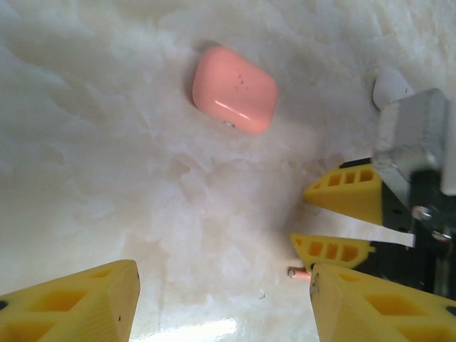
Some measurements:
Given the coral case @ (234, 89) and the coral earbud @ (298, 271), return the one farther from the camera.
coral earbud
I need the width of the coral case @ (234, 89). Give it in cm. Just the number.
5.8
